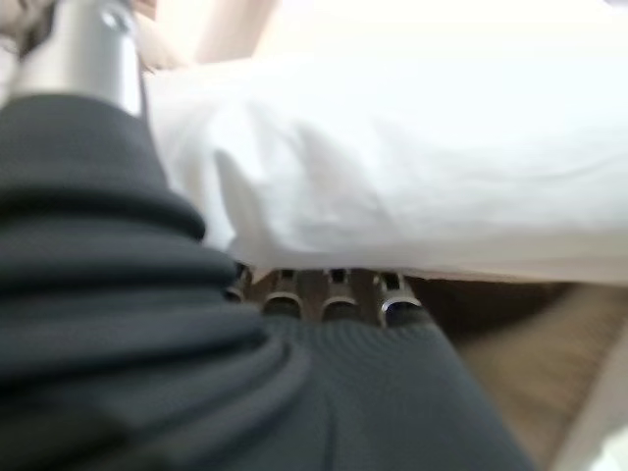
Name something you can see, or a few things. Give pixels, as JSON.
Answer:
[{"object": "cloth", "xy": [392, 167]}]

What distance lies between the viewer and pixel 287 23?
2.373 metres
